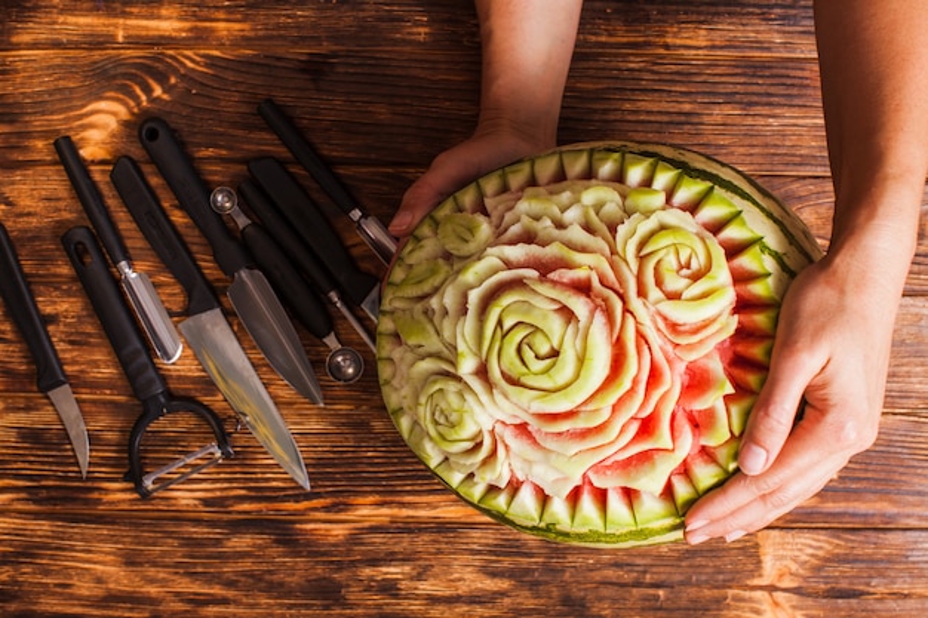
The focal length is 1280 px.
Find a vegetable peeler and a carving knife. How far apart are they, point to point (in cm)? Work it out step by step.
Vegetable peeler: at (138, 371), depth: about 87.8 cm
Carving knife: at (208, 325), depth: about 87.9 cm
Gap across the image: about 5.7 cm
Depth gap = 87.9 - 87.8 = 0.1 cm
Straight-line distance = sqrt(gap across the image^2 + depth gap^2) = sqrt(5.7^2 + 0.1^2) = 5.7 cm
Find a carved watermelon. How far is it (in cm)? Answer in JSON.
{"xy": [589, 335], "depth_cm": 65.1}
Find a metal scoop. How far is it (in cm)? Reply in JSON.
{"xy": [291, 286], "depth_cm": 87.0}
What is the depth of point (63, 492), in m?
0.898
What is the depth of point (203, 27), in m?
0.912
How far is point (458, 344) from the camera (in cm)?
66.9
